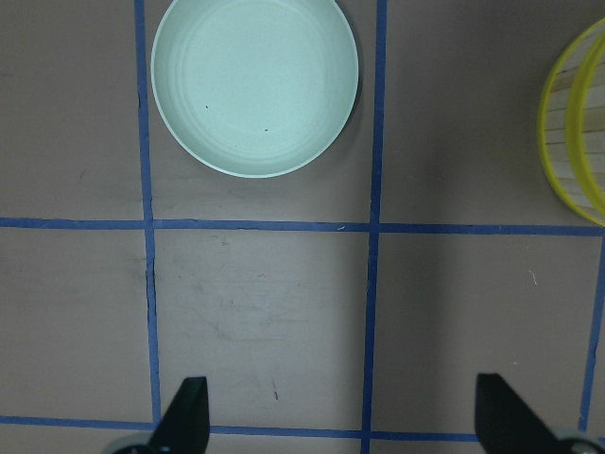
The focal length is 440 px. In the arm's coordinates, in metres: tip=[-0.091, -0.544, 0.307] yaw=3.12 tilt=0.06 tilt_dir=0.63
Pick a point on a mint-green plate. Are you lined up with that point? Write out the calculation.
Mint-green plate: pixel (255, 78)
Spot straight below the gripper: (331, 240)
Offset right in the image ≈ -0.076 m
Offset up in the image ≈ 0.167 m
Image right, in the arm's axes = (cos(yaw), sin(yaw)) = (cos(3.12), sin(3.12)) = (-1.000, 0.022)
Image up, in the arm's axes = (-sin(yaw), cos(yaw)) = (-0.022, -1.000)
Move = offset right * image right + offset up * image up = -0.076 * (-1.000, 0.022) + 0.167 * (-0.022, -1.000) = (0.072, -0.169) m
Goal = tip + move = (-0.091, -0.544) + (0.072, -0.169) = (-0.019, -0.713) m
Distance to move = sqrt(0.072^2 + (-0.169)^2) = 0.184 m
Lined up (within 0.02 m)? 0.184 >= 0.02, so no
